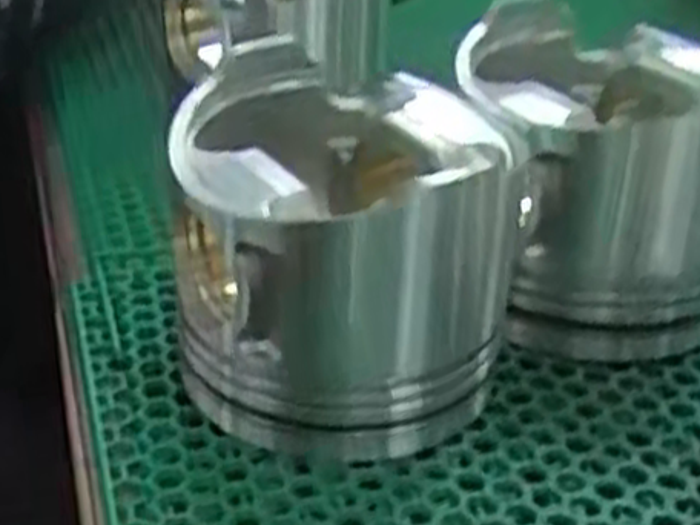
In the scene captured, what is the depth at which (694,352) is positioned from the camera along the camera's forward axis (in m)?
0.438

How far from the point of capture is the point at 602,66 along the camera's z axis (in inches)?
19.09

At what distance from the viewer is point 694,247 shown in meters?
0.419

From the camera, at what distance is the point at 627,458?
0.391 metres

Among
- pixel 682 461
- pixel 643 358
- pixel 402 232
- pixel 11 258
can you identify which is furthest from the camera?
pixel 11 258

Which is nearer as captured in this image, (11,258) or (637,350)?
(637,350)

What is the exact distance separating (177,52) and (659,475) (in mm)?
322

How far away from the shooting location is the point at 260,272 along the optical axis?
357mm

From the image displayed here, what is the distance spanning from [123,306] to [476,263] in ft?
0.532

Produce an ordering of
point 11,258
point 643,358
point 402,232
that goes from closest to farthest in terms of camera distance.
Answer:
point 402,232 < point 643,358 < point 11,258

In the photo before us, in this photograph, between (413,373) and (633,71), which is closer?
(413,373)

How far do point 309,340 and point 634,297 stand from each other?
0.133 m

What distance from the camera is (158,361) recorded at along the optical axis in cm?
42.3

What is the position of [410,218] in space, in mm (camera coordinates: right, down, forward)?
(17, -13, 345)

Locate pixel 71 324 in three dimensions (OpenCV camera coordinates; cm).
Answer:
(-11.1, 2.5, 46.5)

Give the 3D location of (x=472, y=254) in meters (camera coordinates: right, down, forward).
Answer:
(0.036, -0.002, 0.360)

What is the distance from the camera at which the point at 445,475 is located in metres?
0.381

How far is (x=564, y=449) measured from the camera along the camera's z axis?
0.394m

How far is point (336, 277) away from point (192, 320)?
6.0 cm

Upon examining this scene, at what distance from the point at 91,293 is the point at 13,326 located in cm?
38.9

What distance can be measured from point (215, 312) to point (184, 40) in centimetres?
23.8

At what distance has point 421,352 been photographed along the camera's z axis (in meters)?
0.373

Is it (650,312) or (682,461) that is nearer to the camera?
(682,461)
